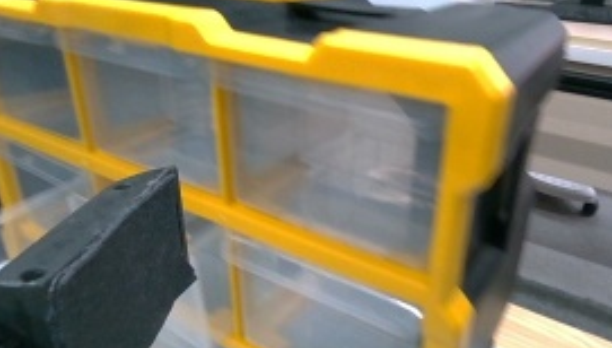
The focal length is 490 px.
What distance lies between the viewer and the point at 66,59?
0.305 metres

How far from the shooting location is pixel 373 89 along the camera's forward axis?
18.0 cm

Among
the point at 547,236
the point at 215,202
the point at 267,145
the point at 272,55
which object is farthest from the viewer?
the point at 547,236

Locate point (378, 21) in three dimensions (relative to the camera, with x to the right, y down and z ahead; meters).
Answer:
(0.034, -0.071, 0.223)

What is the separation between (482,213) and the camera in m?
0.216

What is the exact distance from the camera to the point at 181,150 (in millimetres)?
283

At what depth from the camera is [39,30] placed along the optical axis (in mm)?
299

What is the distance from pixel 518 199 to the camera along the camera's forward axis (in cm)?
24.5

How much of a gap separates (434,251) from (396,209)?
0.081 ft

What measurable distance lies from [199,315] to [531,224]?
1644mm

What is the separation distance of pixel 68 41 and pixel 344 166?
0.589ft

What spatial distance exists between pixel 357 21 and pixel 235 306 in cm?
18.0

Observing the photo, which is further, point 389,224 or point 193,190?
point 193,190

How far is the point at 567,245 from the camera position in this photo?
1.564 meters

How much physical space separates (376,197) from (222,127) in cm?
8.7

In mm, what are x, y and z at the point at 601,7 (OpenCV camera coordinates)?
(944, -531, 1448)

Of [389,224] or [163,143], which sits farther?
[163,143]

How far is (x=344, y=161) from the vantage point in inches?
8.50

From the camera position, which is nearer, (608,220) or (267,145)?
(267,145)

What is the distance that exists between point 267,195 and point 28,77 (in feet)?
0.705

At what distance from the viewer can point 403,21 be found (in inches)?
8.62

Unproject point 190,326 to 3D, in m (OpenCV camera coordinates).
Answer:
(-0.063, 0.085, 0.287)

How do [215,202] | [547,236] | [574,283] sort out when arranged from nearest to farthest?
[215,202]
[574,283]
[547,236]
